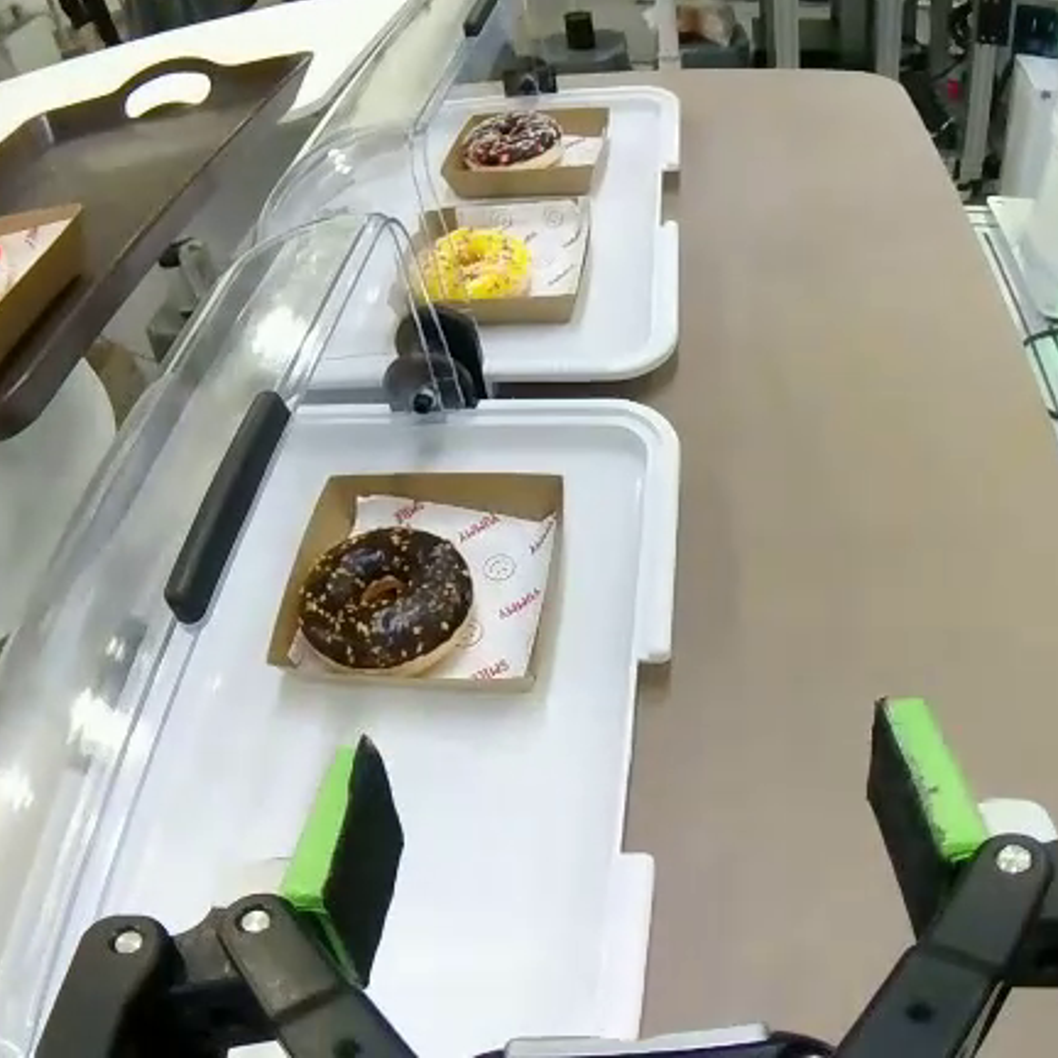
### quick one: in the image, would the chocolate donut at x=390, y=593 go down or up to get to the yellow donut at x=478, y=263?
up

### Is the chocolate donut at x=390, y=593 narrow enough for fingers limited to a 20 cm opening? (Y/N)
Y

